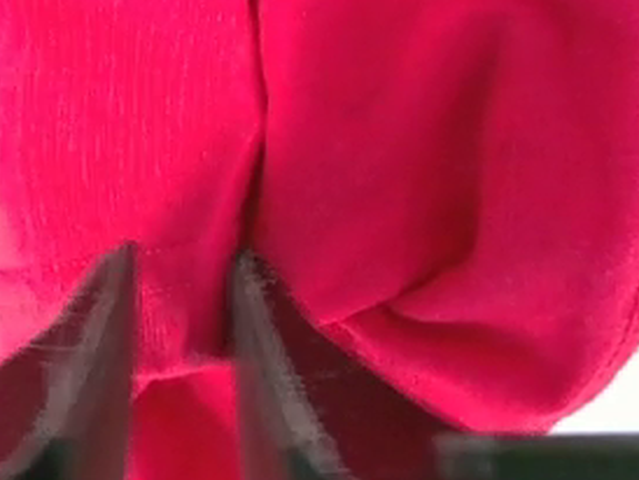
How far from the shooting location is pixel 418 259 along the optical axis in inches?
5.99

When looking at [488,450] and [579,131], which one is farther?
[579,131]

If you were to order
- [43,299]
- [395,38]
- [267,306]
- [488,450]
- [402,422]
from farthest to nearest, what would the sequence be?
[43,299], [395,38], [267,306], [402,422], [488,450]

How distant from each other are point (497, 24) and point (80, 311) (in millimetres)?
74

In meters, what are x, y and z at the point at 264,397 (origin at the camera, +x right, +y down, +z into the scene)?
(-0.005, 0.015, 0.090)

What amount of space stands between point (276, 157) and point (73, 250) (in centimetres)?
4.1

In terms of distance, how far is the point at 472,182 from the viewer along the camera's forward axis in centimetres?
14.8

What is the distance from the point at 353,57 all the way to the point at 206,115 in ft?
0.086

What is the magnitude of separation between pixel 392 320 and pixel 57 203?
62mm

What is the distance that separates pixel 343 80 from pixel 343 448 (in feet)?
0.265

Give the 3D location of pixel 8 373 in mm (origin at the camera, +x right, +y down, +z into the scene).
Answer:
(-32, 14, 92)

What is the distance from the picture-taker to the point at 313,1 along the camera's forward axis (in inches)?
5.65

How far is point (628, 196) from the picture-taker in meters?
0.134

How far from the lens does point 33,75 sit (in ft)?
0.518

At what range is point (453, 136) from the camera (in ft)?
0.480

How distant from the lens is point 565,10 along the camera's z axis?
5.26 inches

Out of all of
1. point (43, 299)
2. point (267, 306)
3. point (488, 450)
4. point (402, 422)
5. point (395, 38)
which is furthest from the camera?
point (43, 299)

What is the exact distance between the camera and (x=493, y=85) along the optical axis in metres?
0.142

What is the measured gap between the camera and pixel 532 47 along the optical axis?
0.137 m

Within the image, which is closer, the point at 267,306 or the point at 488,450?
the point at 488,450

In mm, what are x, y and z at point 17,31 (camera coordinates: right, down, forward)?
(-55, -38, 158)

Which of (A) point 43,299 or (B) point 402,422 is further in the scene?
(A) point 43,299
